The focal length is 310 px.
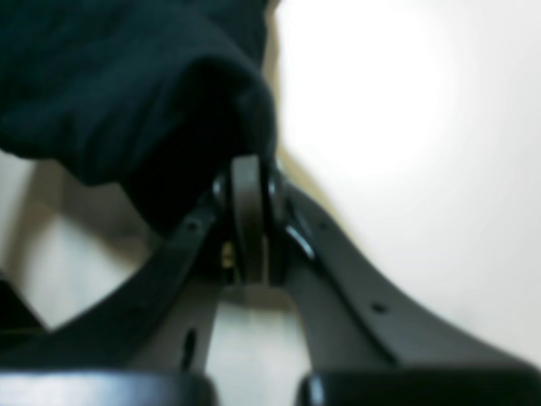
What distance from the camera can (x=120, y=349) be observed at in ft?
0.158

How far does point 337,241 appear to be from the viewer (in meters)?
0.077

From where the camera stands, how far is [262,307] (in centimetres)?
15.6

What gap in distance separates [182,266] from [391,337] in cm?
4.4

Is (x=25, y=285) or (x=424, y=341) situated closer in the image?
(x=424, y=341)

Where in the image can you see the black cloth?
(96, 84)

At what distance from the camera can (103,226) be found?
242mm

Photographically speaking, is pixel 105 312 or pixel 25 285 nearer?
pixel 105 312

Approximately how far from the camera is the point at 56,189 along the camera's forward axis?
0.957 feet

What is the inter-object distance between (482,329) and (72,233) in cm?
29.2

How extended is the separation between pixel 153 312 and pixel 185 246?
0.87 inches

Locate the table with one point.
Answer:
(462,170)

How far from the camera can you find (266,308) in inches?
6.09

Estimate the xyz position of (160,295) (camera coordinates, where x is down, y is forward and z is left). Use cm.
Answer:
(1.8, 6.1, 2.2)

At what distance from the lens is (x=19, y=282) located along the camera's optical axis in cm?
29.7

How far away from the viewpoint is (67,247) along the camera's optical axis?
0.264 metres

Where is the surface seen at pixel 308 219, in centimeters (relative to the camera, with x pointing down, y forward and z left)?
(0.4, 8.5, -1.0)

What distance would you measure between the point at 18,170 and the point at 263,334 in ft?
1.188
